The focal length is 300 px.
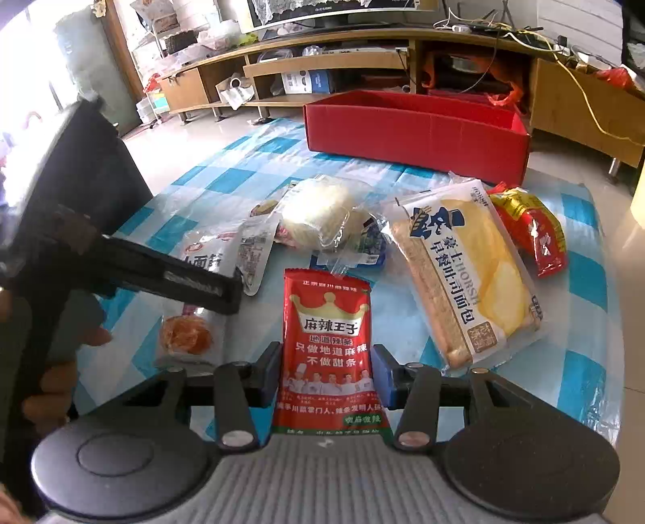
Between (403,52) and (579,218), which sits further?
(403,52)

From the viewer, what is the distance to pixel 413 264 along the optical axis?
195 millimetres

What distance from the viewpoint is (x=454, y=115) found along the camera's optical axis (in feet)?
1.27

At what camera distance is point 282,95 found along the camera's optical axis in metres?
1.14

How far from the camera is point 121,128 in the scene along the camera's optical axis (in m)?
2.07

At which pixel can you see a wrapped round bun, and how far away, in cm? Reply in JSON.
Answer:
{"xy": [318, 212], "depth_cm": 22.4}

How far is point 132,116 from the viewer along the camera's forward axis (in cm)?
213.3

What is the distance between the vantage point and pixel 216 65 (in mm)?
1224

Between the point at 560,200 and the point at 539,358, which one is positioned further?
the point at 560,200

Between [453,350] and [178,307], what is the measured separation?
207 millimetres

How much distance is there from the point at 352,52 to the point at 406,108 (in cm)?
60.4

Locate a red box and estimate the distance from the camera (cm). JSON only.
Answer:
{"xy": [415, 133], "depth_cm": 30.7}

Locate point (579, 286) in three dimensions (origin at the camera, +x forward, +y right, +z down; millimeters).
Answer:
(201, 230, 6)

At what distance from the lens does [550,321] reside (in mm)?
190

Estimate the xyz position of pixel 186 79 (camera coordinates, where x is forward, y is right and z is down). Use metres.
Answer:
(1.268, -0.768, -1.109)

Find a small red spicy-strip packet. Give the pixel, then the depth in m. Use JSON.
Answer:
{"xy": [329, 355], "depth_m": 0.130}

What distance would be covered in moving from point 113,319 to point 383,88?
1.18m

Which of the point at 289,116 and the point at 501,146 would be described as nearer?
the point at 501,146

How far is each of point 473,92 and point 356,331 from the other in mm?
1015

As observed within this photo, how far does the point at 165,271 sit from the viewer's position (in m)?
0.15
